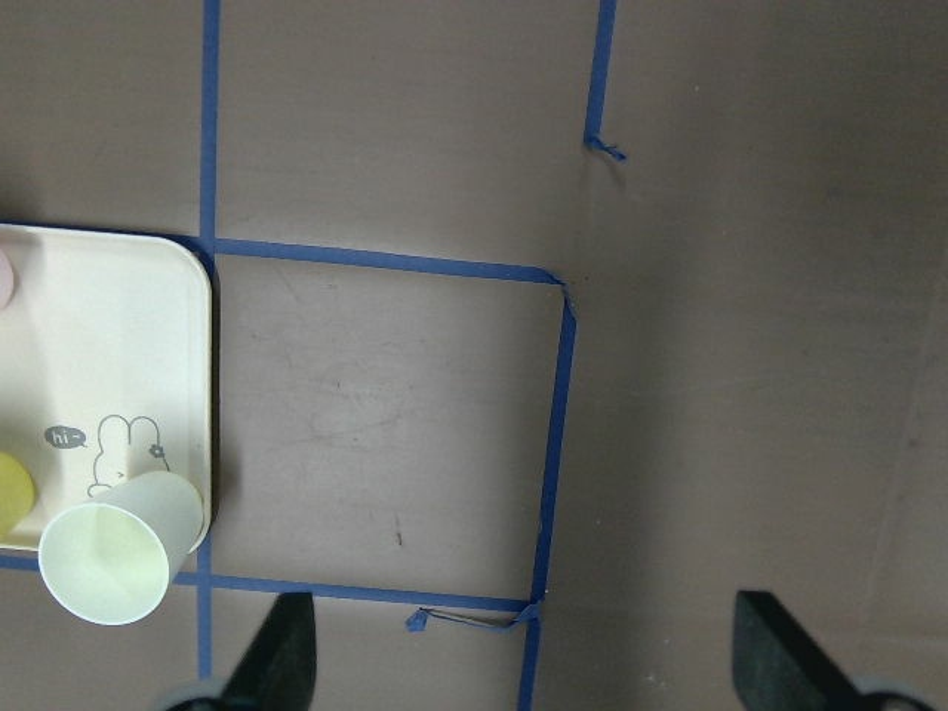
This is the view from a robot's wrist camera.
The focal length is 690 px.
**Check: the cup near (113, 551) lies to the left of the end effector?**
Yep

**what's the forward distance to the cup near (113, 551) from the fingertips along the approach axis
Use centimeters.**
About 26.0 cm

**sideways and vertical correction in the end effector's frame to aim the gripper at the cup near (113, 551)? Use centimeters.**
24.1 cm to the left, then 9.1 cm down

